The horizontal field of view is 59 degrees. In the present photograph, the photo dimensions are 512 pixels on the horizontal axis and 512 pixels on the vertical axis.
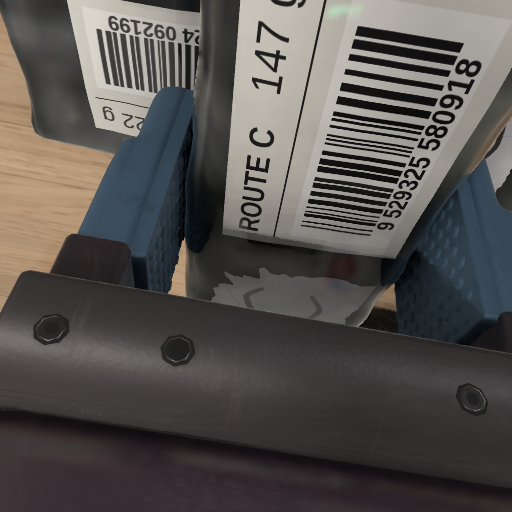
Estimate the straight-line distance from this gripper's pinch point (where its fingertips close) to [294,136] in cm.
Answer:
4.6

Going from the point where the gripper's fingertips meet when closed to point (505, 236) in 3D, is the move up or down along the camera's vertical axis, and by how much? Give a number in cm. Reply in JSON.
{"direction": "down", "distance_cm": 2.0}

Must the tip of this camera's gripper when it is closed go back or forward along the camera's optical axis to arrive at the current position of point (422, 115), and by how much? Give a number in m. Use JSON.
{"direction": "back", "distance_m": 0.052}

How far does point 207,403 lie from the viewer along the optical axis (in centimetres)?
6.0

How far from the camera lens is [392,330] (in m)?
0.334

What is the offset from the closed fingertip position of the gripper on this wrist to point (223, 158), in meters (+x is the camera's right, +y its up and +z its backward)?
(-0.021, -0.005, 0.038)

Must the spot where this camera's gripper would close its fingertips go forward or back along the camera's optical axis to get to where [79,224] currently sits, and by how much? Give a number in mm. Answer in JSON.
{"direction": "forward", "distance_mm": 185}

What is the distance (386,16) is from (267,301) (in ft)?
0.267

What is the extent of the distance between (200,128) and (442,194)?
51mm

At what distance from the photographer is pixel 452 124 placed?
0.077m

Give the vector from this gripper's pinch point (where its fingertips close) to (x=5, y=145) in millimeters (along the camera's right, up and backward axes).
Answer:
(-160, 40, -133)

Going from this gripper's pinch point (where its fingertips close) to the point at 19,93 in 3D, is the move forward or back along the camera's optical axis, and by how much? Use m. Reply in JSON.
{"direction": "forward", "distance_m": 0.103}

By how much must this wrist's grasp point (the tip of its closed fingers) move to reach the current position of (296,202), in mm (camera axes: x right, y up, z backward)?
(-6, -13, 32)

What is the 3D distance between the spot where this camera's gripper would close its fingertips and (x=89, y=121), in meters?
0.070

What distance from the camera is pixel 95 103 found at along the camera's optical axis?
0.441 feet

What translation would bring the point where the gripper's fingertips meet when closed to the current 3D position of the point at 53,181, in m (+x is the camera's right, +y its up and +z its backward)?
(-0.141, 0.022, -0.153)

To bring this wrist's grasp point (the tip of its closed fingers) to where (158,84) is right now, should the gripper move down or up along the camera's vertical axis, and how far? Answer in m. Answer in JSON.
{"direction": "up", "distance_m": 0.023}

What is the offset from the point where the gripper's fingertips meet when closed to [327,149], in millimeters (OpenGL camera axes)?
(-1, -5, 44)

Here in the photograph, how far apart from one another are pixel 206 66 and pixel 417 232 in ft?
0.190

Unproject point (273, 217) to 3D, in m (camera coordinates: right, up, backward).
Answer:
(0.004, 0.009, -0.101)
